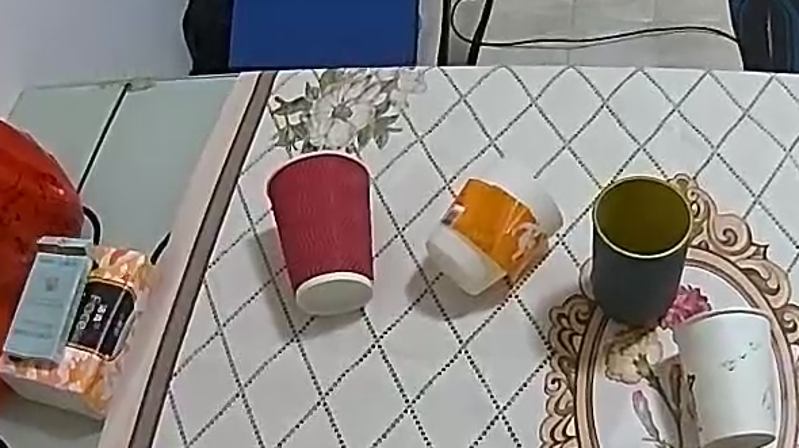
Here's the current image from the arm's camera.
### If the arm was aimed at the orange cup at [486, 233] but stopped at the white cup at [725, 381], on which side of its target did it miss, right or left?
right

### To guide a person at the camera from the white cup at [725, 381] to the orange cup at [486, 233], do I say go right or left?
left

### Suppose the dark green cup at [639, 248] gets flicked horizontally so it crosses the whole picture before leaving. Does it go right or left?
left

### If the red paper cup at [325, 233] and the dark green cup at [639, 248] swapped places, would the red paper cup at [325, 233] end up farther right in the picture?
yes

